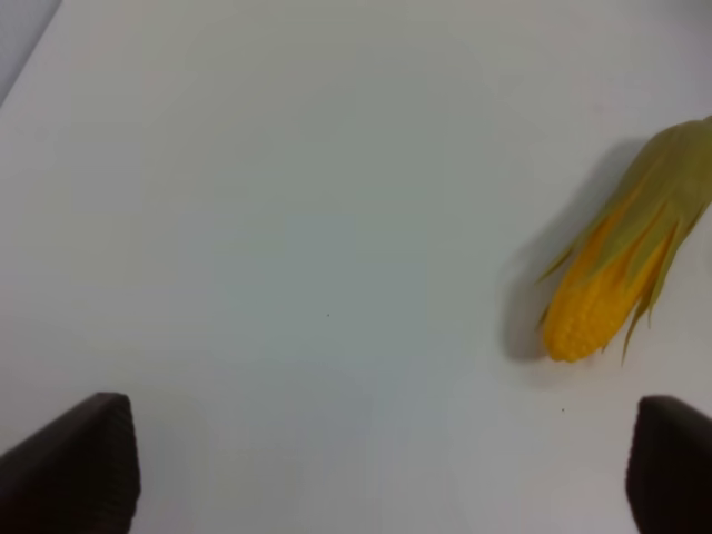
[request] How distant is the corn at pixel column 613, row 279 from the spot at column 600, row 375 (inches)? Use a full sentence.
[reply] The corn at pixel column 613, row 279 lies at a distance from the spot at column 600, row 375 of about 2.5in.
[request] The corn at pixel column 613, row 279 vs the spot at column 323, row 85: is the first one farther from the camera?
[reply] no
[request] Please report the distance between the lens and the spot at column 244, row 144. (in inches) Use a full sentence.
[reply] From the viewpoint of this photo, the spot at column 244, row 144 is 17.9in away.
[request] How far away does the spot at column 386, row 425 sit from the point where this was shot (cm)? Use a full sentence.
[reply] In this image, the depth of the spot at column 386, row 425 is roughly 36.4cm.
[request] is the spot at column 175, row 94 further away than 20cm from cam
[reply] yes
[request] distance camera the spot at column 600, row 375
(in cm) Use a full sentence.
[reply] The spot at column 600, row 375 appears at a camera distance of 38.4cm.
